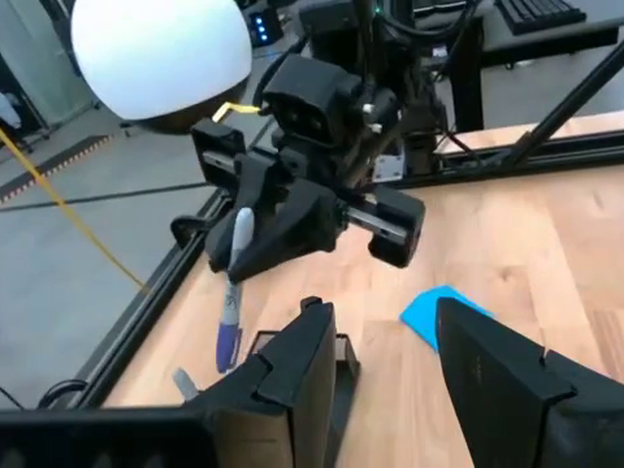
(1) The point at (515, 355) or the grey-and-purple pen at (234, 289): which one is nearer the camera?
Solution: point at (515, 355)
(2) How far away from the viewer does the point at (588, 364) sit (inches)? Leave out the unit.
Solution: 14.6
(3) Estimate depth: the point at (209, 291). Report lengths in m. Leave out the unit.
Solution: 0.630
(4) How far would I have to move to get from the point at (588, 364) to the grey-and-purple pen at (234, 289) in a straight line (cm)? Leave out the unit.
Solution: 33.5
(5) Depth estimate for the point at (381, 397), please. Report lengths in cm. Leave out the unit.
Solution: 41.0
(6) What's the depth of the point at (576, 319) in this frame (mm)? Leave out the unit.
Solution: 413
